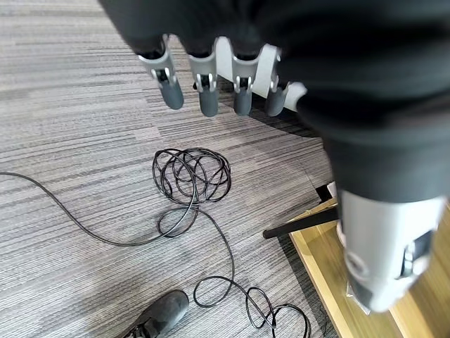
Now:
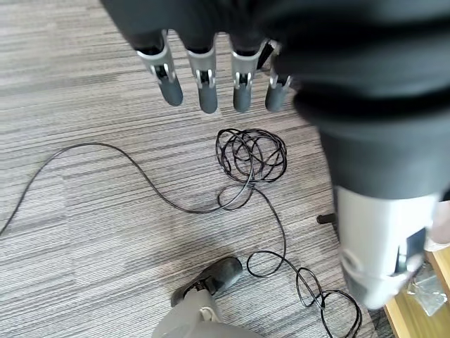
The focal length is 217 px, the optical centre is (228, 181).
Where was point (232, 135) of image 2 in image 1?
[171, 156]
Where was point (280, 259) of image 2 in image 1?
[229, 282]
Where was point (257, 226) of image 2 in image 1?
[204, 250]
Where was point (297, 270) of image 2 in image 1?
[245, 292]
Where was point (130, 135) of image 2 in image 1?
[44, 161]
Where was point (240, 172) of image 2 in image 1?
[182, 194]
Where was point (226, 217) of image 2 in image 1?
[168, 246]
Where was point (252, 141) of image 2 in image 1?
[194, 161]
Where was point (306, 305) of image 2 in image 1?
[258, 327]
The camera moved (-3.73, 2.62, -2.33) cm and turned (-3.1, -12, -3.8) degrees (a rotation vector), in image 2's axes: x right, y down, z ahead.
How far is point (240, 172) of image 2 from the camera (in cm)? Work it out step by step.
Same point in image 1: (182, 194)
Lens distortion: small
With the camera's turn undone = (182, 194) rotated by (3.1, 12, 3.8) degrees = (228, 181)
Shift in x = 228 − 240 = -12 px
Pixels from centre = 228 − 228 = 0 px
Depth = (focal length × move right − pixels from centre × move ahead) ÷ shift = (217 × (-3.73) − 0 × (-2.33)) ÷ (-12) = (-809.41 − 0) ÷ (-12) = -809.41 ÷ (-12) = 67.5 cm
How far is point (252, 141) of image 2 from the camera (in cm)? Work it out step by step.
Same point in image 1: (194, 161)
Lens distortion: small
With the camera's turn undone = (194, 161) rotated by (3.1, 12, 3.8) degrees = (241, 149)
Shift in x = 241 − 252 = -11 px
Pixels from centre = 241 − 228 = 13 px
Depth = (focal length × move right − pixels from centre × move ahead) ÷ shift = (217 × (-3.73) − 13 × (-2.33)) ÷ (-11) = (-809.41 − (-30.29)) ÷ (-11) = -779.12 ÷ (-11) = 70.8 cm
